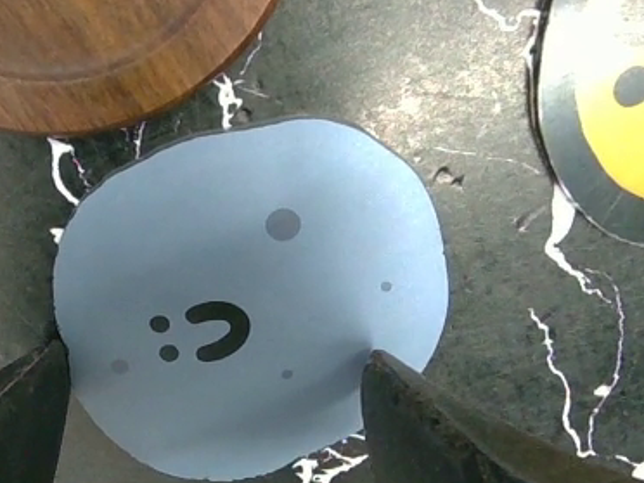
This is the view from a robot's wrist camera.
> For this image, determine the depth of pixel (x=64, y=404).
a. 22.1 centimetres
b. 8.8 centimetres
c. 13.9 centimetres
c
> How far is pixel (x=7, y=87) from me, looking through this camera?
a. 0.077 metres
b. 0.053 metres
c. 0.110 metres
c
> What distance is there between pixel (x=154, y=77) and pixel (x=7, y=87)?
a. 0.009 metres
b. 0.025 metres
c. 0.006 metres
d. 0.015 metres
b
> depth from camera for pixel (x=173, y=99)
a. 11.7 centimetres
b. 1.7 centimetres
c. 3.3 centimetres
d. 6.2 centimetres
a
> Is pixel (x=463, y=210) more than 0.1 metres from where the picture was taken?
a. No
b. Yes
b
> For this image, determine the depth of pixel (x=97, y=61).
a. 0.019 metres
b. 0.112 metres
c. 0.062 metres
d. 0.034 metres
b
